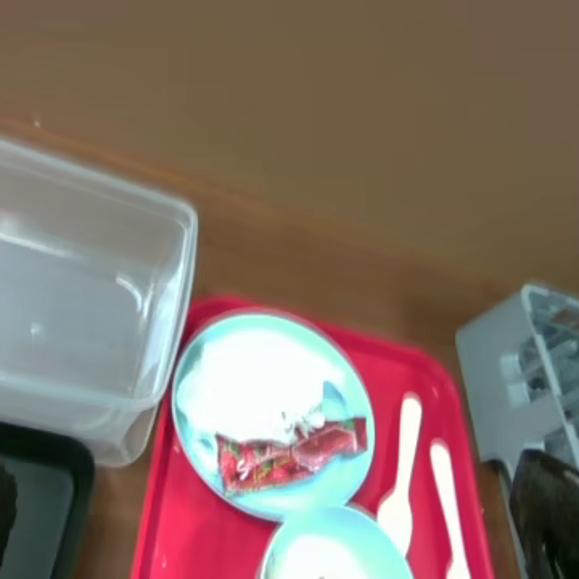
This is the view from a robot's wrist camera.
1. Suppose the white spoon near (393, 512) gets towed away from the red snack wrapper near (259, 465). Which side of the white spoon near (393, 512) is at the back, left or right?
Left
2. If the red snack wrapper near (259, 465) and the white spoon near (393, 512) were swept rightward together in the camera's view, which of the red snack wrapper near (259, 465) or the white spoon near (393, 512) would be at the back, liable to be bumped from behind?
The red snack wrapper
